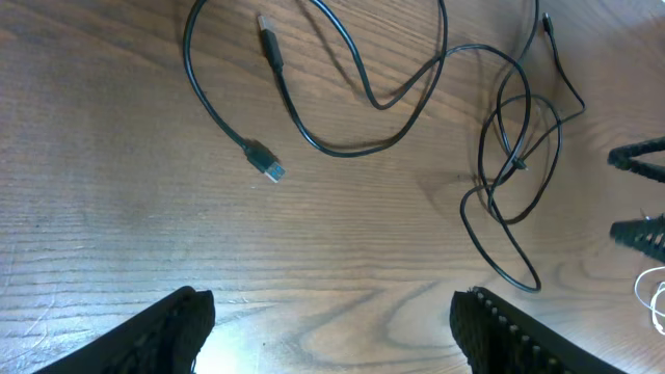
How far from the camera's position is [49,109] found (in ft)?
0.68

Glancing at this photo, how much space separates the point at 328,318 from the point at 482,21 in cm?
39.3

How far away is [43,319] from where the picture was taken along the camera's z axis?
0.682ft

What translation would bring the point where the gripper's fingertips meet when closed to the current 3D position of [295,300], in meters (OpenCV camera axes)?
(-0.033, 0.065, 0.198)

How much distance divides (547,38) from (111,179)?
1.883ft

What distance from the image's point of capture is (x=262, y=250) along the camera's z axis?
0.28 metres

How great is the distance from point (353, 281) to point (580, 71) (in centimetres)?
51.8

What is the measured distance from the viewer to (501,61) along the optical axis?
436mm

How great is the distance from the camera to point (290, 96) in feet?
0.94

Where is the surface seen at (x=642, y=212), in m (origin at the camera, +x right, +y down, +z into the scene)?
(0.616, 0.050, 0.669)

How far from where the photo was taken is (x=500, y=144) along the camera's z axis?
1.432 ft

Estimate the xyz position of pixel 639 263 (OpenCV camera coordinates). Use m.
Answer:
(0.607, 0.152, 0.667)

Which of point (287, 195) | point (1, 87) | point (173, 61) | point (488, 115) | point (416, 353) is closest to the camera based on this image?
point (1, 87)

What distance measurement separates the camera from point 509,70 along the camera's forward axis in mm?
445

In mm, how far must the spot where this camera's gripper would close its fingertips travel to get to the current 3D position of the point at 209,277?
191

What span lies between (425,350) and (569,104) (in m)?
0.44

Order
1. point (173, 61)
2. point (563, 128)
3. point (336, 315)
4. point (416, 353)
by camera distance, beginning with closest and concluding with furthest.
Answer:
point (173, 61), point (336, 315), point (416, 353), point (563, 128)

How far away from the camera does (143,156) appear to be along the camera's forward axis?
23.4cm

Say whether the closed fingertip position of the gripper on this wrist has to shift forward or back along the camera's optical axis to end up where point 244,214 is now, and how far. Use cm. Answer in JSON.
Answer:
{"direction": "forward", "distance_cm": 17.5}

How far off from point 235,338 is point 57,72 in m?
0.22

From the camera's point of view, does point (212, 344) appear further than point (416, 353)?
No

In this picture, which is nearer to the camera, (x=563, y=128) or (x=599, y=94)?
(x=563, y=128)

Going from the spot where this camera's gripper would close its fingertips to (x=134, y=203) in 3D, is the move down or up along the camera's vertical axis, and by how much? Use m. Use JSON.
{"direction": "up", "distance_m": 0.023}

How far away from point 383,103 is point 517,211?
0.851 feet

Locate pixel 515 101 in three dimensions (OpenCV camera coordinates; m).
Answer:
(0.243, -0.116, 0.452)

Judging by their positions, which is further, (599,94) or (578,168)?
(599,94)

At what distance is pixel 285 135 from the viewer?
28.7cm
